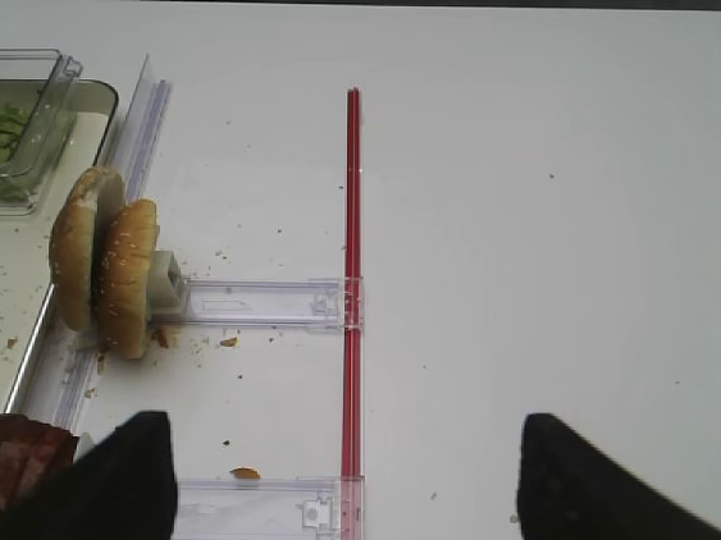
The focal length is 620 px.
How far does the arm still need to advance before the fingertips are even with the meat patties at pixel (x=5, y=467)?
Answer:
13.0 centimeters
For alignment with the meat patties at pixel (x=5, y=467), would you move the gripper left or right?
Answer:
left
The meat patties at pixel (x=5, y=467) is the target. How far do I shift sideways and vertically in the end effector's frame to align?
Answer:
14.9 centimeters to the left; 10.1 centimeters down
